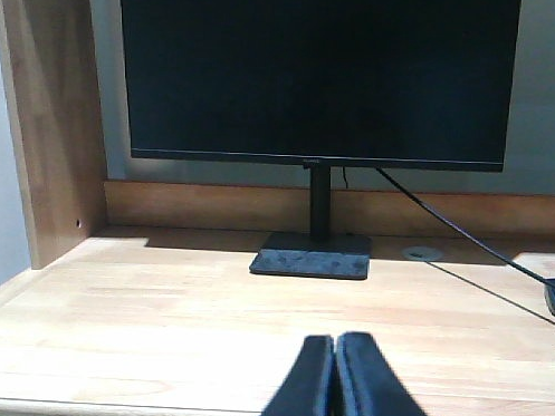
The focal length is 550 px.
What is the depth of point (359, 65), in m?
0.759
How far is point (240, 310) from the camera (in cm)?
69.1
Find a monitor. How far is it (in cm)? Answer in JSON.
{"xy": [318, 78], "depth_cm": 76.7}
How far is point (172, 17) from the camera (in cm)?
75.3
